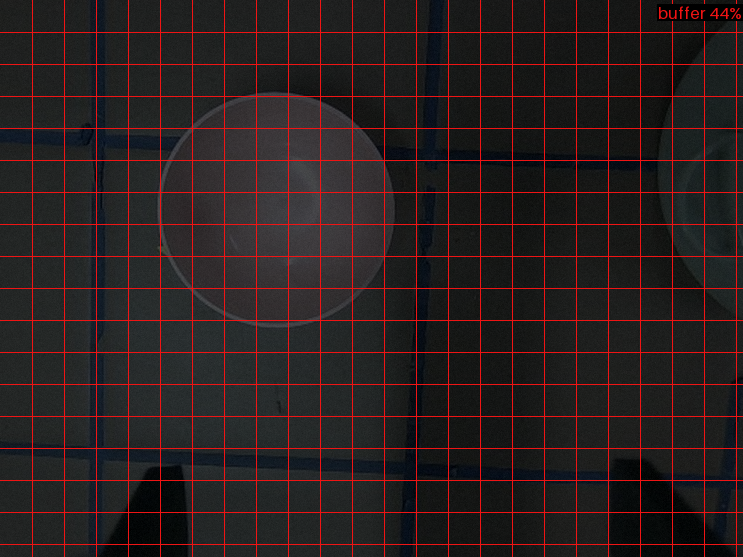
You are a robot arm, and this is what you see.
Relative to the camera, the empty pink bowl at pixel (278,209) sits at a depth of 499 mm.
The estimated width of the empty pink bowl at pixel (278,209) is 150 mm.
